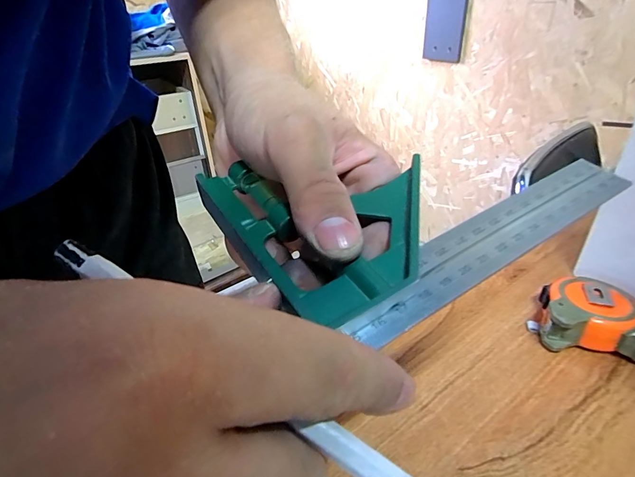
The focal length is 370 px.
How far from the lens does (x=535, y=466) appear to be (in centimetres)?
28.2

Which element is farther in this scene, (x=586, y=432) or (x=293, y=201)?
(x=586, y=432)

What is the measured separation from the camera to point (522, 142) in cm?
109.2

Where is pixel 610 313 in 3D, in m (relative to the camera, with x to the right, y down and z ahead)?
(0.279, 0.071, 0.356)

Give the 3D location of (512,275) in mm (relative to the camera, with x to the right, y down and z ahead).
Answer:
(245, 47, 470)

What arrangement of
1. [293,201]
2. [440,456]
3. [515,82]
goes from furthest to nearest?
[515,82] → [440,456] → [293,201]

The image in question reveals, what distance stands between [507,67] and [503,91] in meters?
0.06

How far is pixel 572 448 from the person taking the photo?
29.4 cm

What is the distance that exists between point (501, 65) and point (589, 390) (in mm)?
972

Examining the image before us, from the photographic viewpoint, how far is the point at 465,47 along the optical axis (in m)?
1.09

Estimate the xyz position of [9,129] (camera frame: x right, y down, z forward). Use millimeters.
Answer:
(-178, -63, 216)

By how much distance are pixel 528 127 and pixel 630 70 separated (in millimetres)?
254

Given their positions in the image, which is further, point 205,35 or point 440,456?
point 440,456

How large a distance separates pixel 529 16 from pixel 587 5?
0.13m

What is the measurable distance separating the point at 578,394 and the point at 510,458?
98mm

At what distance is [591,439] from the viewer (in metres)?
0.30

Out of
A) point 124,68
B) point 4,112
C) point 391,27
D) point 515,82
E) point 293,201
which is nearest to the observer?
point 293,201

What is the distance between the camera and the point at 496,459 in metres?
0.29

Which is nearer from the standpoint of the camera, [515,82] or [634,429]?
[634,429]

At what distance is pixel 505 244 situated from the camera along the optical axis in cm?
14.5

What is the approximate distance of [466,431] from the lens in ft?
1.01

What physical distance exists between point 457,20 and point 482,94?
0.22 metres

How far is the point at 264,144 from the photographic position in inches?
6.05
